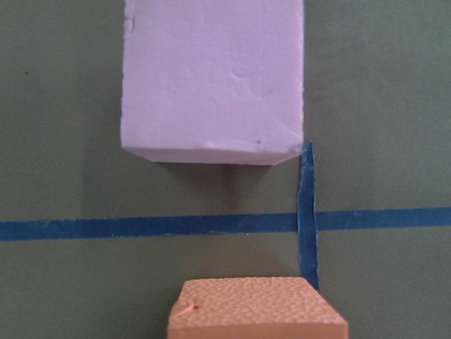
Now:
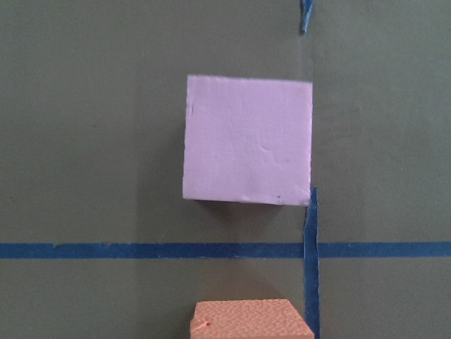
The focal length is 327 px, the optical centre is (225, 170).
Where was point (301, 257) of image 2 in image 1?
[295, 230]
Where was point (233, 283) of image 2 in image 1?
[210, 266]
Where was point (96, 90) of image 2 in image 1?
[27, 25]
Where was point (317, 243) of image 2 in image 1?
[314, 212]
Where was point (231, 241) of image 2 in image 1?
[206, 214]
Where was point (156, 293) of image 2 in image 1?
[112, 281]
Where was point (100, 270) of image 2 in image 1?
[40, 255]
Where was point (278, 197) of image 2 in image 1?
[258, 143]
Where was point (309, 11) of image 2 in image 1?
out of view
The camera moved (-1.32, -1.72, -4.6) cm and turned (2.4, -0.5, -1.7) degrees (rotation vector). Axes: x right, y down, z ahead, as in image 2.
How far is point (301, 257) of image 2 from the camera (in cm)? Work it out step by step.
Match in image 1: (295, 230)
Lens distortion: small
Without the rotation = (295, 230) rotated by (-2.4, 0.5, 1.7) degrees = (297, 247)
Shift in y = 247 - 257 = -10 px
Pixels from centre = 247 - 170 = 77 px
Depth = (focal length * move down - pixels from centre * move ahead) / shift = (327 * (-1.72) - 77 * (-4.6)) / (-10) = (-562.44 - (-354.2)) / (-10) = -208.24 / (-10) = 20.8 cm
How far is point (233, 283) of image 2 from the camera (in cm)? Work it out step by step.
Match in image 1: (210, 266)
Lens distortion: small
Without the rotation = (210, 266) rotated by (-2.4, 0.5, 1.7) degrees = (210, 281)
Shift in x = 210 - 233 = -23 px
Pixels from centre = 210 - 225 = -15 px
Depth = (focal length * move right - pixels from centre * move ahead) / shift = (327 * (-1.32) - (-15) * (-4.6)) / (-23) = (-431.64 - 69) / (-23) = -500.64 / (-23) = 21.8 cm
